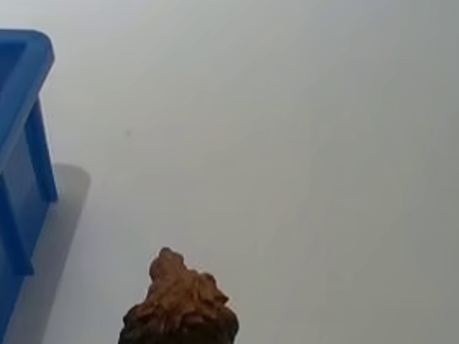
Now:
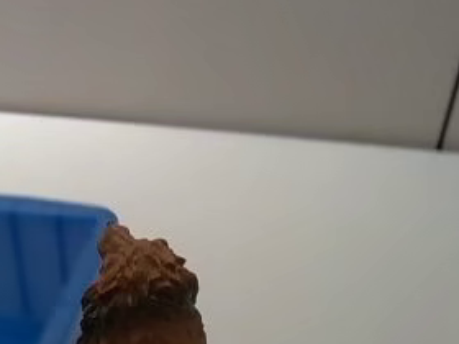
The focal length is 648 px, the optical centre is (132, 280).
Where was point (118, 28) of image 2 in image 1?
out of view
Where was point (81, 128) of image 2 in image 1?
out of view
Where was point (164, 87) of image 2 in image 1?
out of view
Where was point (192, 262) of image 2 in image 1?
[152, 104]
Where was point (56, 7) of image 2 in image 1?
out of view
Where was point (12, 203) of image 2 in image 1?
out of view
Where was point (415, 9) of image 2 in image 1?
out of view
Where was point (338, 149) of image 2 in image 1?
out of view
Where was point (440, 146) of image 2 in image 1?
out of view
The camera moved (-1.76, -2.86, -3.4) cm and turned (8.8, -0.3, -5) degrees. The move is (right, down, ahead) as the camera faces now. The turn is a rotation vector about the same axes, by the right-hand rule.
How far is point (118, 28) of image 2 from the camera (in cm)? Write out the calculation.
Same point in image 1: out of view, so can't triangulate
Depth: about 51.3 cm
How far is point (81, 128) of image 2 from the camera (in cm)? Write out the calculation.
Same point in image 1: out of view, so can't triangulate
Depth: about 54.5 cm
